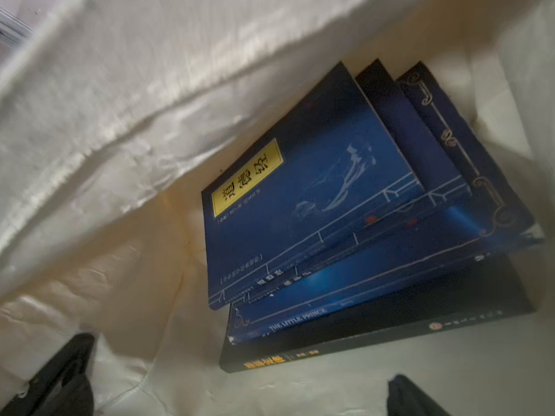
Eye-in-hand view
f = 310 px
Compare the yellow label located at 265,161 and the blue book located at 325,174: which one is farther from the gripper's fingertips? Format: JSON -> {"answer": "yellow label"}
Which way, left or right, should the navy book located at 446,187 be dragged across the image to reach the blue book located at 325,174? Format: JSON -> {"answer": "left"}
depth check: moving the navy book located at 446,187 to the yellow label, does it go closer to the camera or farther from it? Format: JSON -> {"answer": "farther"}
